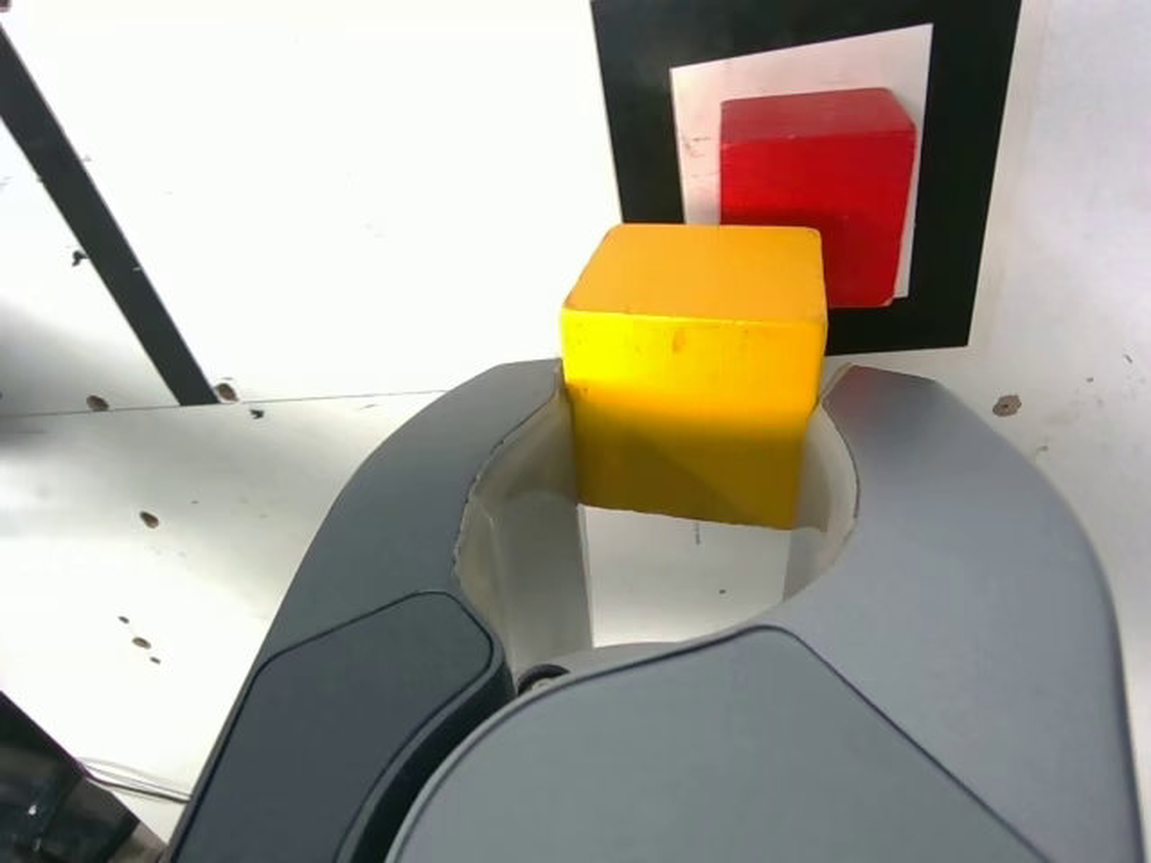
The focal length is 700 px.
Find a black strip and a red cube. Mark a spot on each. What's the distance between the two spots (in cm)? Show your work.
Black strip: at (133, 286), depth ≈ 24.9 cm
Red cube: at (810, 160), depth ≈ 14.8 cm
Gap in the image plane ≈ 20.7 cm
Depth gap = 24.9 − 14.8 = 10.1 cm
Total distance = √(gap in the image plane² + depth gap²) = √(20.7² + 10.1²) = 23.0 cm
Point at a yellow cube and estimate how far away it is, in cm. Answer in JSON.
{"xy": [693, 324], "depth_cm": 10.1}
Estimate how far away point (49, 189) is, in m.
0.23
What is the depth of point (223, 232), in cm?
22.9
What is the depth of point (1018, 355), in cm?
20.6
